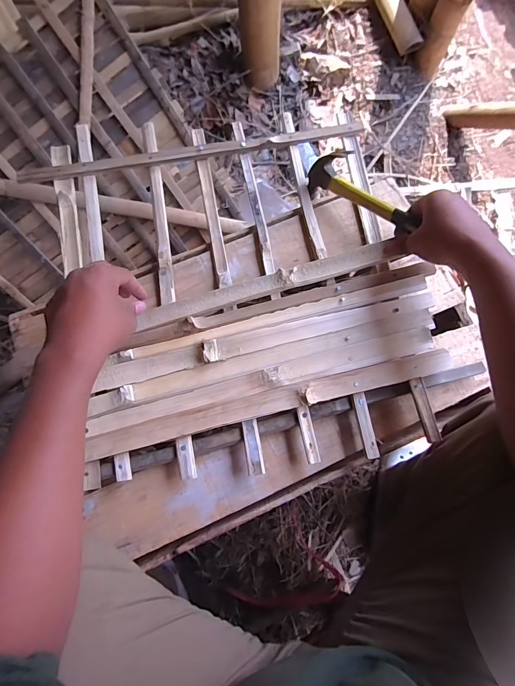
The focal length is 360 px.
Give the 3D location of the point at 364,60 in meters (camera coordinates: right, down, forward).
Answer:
(0.301, -0.796, 1.010)

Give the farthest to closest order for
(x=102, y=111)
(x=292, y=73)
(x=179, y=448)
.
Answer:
(x=292, y=73) > (x=102, y=111) > (x=179, y=448)

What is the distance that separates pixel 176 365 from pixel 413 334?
30.5 cm

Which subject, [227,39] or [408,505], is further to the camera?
[227,39]

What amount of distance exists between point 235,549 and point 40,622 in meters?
0.500

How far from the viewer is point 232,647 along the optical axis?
41.0 centimetres

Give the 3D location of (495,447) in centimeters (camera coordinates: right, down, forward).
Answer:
(23.9, 10.6, 36.2)

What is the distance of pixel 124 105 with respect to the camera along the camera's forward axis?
2.203ft

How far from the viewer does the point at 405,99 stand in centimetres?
98.8

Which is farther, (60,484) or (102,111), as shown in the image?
(102,111)

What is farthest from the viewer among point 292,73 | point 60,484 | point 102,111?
point 292,73

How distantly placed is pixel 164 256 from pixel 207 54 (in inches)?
32.08

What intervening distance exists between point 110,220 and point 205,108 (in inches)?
15.88

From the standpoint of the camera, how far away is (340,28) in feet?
3.306

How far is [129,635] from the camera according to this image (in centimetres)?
32.3

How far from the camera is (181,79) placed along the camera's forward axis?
3.093ft

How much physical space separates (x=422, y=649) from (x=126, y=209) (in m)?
0.797

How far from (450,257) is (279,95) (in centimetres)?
83.3

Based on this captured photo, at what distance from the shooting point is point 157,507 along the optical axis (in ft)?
1.427

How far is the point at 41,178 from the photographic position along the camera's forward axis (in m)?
0.519

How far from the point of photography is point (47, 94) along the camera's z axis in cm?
64.3

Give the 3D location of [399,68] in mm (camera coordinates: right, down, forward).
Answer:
(395, -765, 1002)

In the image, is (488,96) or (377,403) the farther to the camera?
(488,96)
